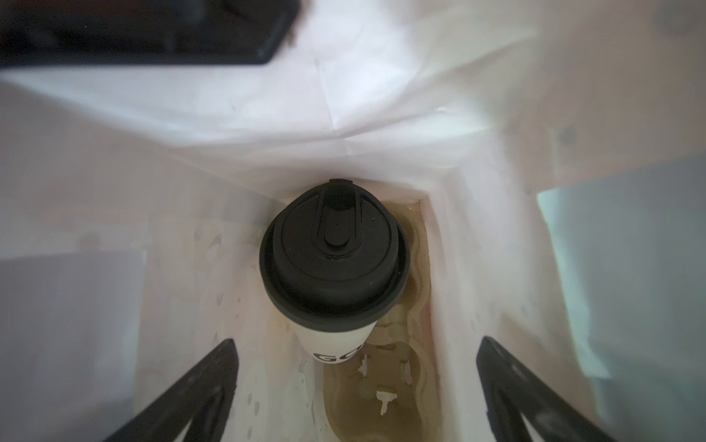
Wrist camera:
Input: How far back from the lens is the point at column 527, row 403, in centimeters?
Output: 7.3 centimeters
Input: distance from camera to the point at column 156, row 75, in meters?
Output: 0.058 meters
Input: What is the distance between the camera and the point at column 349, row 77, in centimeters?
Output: 6.3 centimeters
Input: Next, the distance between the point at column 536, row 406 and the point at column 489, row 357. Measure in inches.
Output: 1.0 inches
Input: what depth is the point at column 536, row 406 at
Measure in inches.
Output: 2.7 inches
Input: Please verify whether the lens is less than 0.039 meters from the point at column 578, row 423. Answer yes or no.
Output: No
